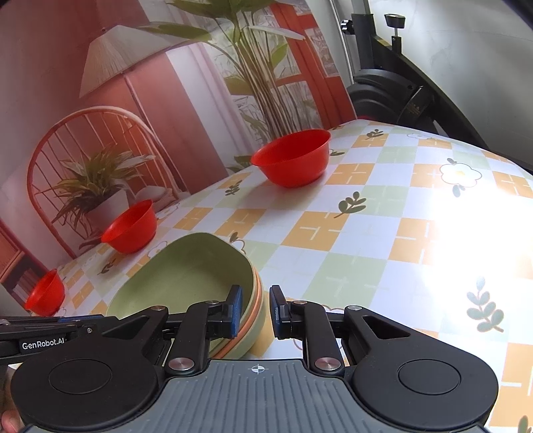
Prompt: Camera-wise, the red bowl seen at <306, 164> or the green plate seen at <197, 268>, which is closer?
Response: The green plate.

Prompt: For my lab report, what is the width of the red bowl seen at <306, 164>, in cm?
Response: ~9 centimeters.

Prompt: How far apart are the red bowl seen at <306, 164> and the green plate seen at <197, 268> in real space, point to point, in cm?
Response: ~18 centimeters.

